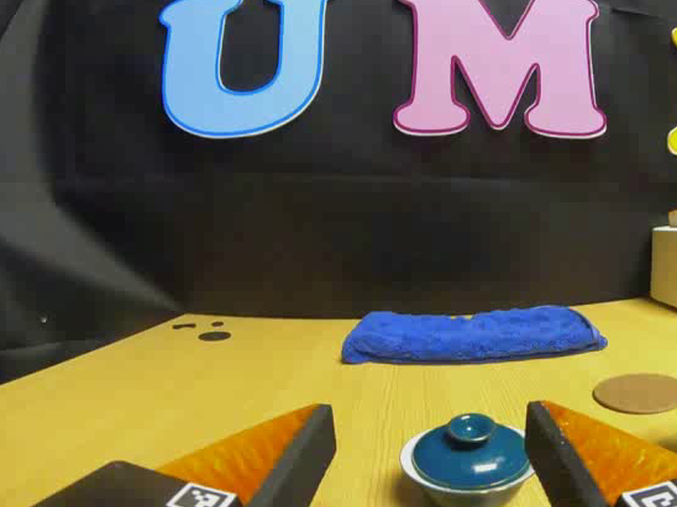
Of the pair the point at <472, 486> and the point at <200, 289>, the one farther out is the point at <200, 289>.
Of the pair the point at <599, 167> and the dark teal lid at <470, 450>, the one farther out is the point at <599, 167>.
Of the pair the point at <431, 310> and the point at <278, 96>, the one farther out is the point at <431, 310>.
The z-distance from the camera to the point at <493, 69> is 523mm.
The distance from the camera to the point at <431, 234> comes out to 624mm.
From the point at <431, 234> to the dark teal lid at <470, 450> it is 489mm.
